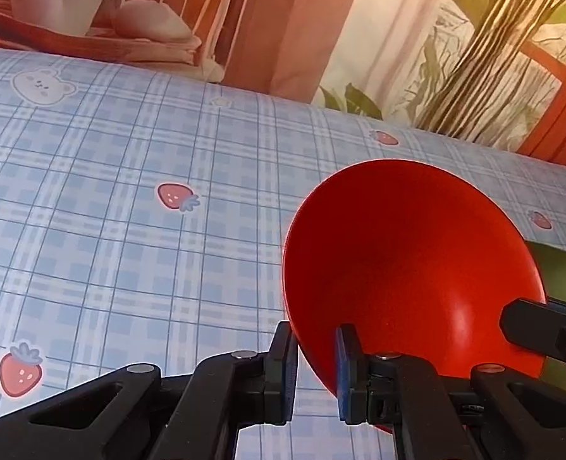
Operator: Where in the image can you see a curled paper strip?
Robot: I can't tell, because I don't see any curled paper strip.
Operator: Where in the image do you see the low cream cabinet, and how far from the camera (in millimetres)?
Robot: I can't tell, because I don't see any low cream cabinet.
Operator: Locate a blue plaid cloth and estimate the distance from the camera (millimetres).
Robot: (69, 198), 294 mm
Operator: Give the pixel coordinates of the red bowl.
Robot: (410, 262)
